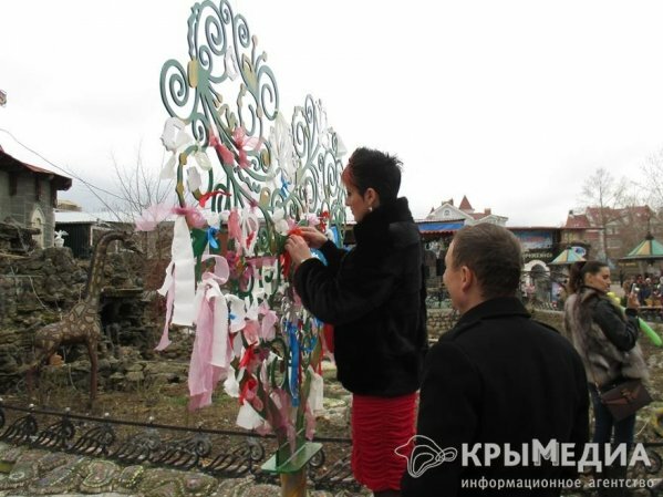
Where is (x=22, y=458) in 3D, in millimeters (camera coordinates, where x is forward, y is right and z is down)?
(3879, -2313, 1575)

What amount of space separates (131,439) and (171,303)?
2.80 m

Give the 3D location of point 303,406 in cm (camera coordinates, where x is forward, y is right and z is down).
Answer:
(235, -13, 72)

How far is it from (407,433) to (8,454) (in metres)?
3.53

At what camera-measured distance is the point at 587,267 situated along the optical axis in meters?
3.25

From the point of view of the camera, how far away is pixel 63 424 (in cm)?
405

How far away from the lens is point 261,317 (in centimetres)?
202

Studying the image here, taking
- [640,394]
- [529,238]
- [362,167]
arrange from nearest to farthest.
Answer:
[362,167]
[640,394]
[529,238]

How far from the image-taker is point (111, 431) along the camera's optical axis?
12.9ft

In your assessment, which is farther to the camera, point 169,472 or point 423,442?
point 169,472

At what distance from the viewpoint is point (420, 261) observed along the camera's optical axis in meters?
2.01

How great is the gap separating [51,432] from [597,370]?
13.3 feet

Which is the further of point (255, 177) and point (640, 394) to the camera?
point (640, 394)

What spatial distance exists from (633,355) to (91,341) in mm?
4850

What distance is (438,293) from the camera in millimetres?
17574

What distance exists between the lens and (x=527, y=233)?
78.2 feet

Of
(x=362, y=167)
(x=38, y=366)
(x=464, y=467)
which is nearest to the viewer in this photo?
(x=464, y=467)

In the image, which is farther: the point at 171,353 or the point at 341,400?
the point at 171,353

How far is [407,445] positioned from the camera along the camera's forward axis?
1.90 metres

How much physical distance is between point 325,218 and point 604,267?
5.86 ft

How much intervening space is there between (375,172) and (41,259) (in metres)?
8.30

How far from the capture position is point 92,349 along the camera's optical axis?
5339mm

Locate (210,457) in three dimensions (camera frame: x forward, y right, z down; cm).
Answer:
(389, -91, 157)
